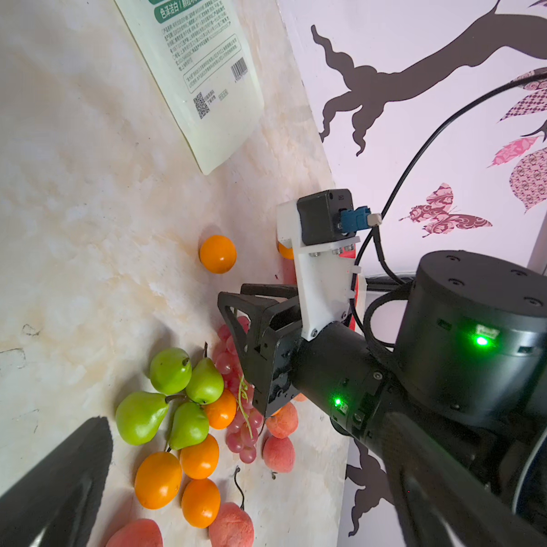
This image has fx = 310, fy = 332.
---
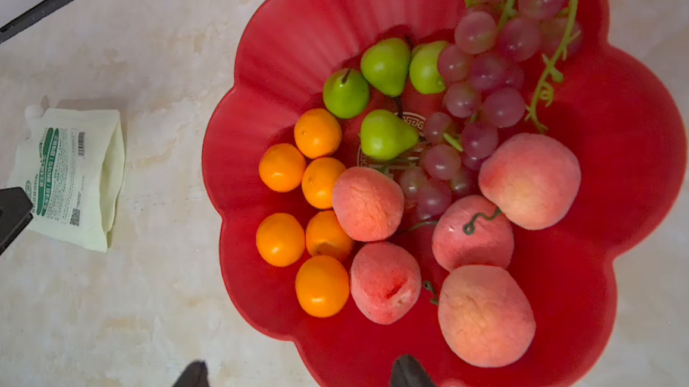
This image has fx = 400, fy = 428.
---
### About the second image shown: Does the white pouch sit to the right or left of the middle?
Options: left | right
left

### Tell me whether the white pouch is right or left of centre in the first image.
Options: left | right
left

